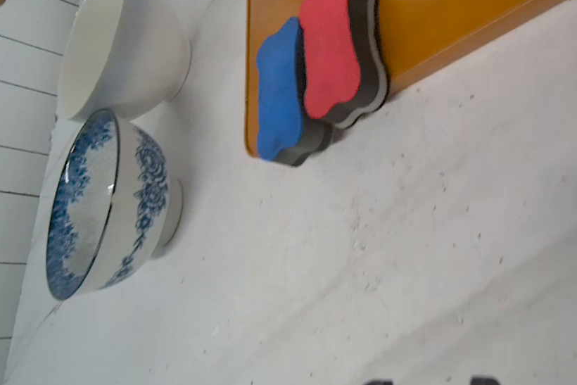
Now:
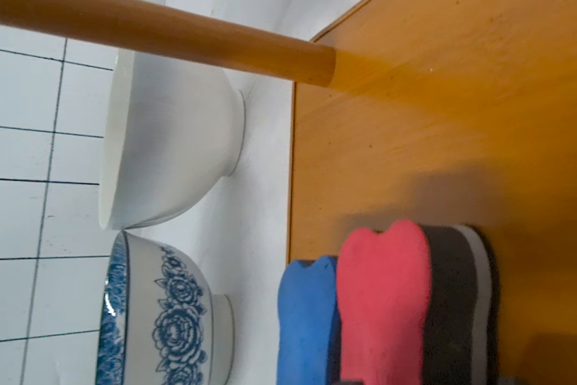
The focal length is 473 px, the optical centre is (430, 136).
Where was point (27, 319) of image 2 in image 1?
out of view
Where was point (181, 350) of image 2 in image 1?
[154, 173]
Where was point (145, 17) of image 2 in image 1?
out of view
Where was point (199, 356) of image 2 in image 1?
[165, 187]
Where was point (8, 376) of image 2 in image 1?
out of view
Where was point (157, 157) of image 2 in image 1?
[135, 52]
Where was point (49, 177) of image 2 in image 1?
out of view
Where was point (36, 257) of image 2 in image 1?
out of view
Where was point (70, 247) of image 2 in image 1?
out of view
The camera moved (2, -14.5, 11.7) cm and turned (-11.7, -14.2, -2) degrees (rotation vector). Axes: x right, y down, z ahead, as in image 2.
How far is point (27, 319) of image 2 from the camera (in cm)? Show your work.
Same point in image 1: out of view, so can't triangulate
Depth: about 53.8 cm
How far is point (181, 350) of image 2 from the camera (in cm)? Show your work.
Same point in image 1: (154, 173)
Lens distortion: small, but non-square pixels can throw off triangulation
Depth: about 22.9 cm
